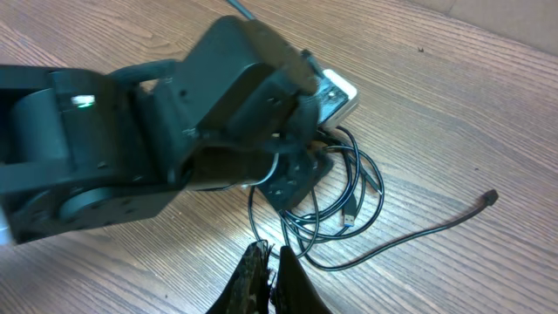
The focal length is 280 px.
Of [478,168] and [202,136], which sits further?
[478,168]

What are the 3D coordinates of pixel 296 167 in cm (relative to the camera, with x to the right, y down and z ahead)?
(1.8, 1.0, 25.6)

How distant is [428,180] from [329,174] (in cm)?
12.3

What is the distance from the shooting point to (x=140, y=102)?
17.5cm

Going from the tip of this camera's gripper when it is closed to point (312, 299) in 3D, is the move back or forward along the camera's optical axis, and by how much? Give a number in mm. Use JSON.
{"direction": "back", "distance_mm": 34}

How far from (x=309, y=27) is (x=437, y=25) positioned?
19.2 cm

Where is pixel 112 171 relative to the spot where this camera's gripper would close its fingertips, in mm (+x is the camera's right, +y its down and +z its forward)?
(-76, -28, 36)

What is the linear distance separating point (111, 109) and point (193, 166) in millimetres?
55

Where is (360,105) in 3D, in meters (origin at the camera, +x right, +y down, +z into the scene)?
(0.117, -0.071, 0.395)

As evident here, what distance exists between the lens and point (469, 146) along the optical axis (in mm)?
360

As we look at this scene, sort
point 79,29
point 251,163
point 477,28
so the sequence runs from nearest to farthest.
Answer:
point 251,163 < point 477,28 < point 79,29

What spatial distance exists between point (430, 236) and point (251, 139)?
0.275m

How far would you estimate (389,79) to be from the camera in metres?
0.403

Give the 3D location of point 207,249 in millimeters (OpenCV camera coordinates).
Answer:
(-87, 119, 358)

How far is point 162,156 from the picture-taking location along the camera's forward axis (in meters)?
0.163

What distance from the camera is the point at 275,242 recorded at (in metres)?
0.351

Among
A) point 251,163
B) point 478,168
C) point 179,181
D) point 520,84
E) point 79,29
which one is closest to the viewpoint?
point 179,181

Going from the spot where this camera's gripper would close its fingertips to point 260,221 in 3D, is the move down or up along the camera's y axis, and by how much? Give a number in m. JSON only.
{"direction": "down", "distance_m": 0.049}

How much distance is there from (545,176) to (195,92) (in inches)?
16.47

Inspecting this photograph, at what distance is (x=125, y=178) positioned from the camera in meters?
0.135

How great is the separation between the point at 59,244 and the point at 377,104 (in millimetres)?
477

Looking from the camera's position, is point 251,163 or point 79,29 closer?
point 251,163

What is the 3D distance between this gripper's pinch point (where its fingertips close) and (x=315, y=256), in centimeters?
26.5

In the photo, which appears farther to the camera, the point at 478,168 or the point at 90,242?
the point at 90,242

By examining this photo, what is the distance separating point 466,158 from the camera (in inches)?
14.03

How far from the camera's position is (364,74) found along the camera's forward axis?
1.343 ft

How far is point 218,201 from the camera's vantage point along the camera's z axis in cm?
37.6
